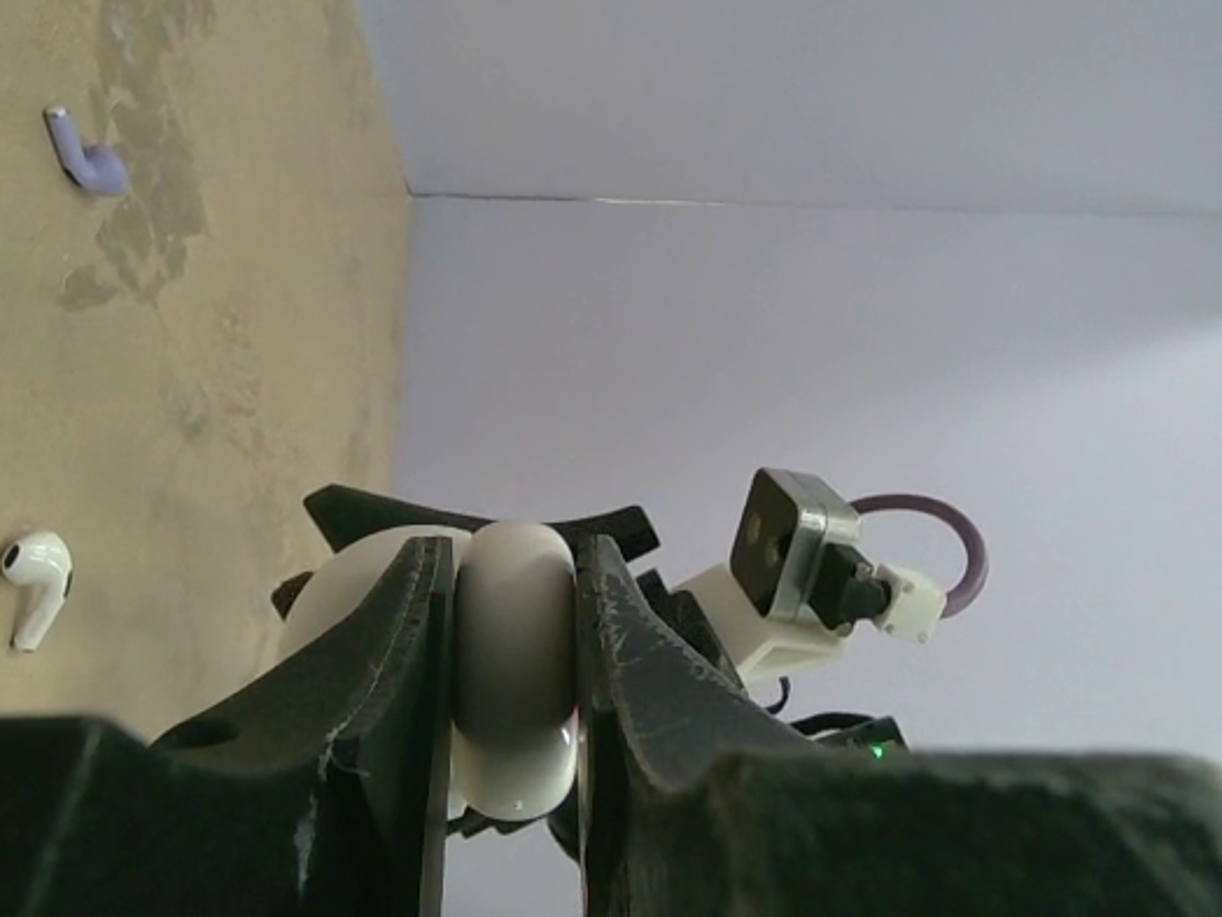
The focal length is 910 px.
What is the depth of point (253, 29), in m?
0.427
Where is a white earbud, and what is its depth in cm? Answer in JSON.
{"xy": [33, 563], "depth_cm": 24.0}
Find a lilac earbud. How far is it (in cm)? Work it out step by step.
Pixel: (92, 166)
Endpoints: (45, 117), (121, 193)
Apparent size = √((121 − 45)² + (193 − 117)²) = 107 px
Real size ≈ 2.9 cm
Distance from the camera = focal length × real size ÷ apparent size = 910 × 2.9 ÷ 107 = 24.7 cm
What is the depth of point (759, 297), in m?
0.942
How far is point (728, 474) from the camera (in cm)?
88.5
